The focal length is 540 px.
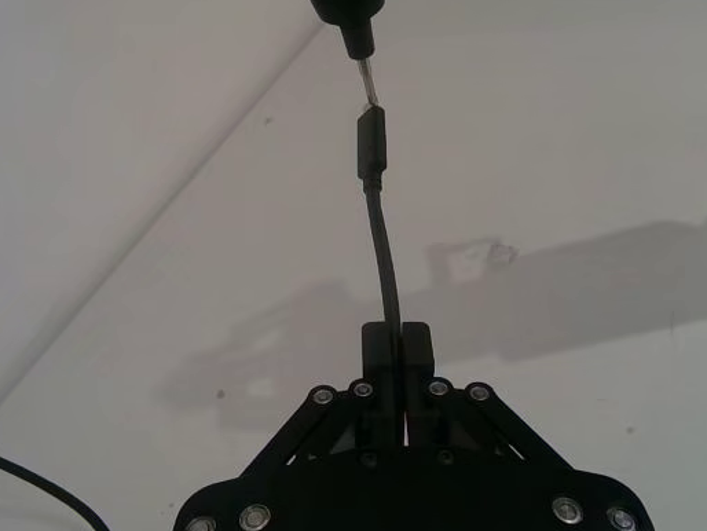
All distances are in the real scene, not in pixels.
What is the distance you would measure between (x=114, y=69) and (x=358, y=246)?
0.268 m

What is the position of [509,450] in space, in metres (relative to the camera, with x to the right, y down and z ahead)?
(0.038, 0.045, 0.131)

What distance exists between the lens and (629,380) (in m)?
0.243

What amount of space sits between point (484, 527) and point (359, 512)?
24mm

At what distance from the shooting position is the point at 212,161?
0.517 meters

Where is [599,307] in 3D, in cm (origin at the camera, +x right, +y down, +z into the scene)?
(12.6, 2.1, 27.1)

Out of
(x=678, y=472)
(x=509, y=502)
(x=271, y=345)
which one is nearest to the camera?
(x=509, y=502)

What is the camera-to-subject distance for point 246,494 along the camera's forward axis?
0.108 m

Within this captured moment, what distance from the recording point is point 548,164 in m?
0.346

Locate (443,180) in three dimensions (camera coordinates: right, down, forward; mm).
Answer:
(63, -59, 374)

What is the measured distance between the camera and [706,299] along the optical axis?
0.252 m

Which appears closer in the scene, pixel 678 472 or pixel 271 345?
pixel 678 472

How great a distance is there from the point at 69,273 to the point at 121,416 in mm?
154

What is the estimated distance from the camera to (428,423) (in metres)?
0.144

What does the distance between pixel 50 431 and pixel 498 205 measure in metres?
0.331

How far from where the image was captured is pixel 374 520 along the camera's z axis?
10.1cm

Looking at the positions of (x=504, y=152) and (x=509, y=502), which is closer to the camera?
(x=509, y=502)

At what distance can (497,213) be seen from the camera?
0.336 m

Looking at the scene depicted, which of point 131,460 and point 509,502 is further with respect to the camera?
point 131,460

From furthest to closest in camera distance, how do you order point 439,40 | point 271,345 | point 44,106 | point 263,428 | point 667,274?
point 439,40
point 44,106
point 271,345
point 263,428
point 667,274

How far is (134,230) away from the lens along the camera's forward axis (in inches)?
19.36

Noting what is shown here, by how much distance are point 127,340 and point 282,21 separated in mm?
384

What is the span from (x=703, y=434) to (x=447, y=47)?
384 mm
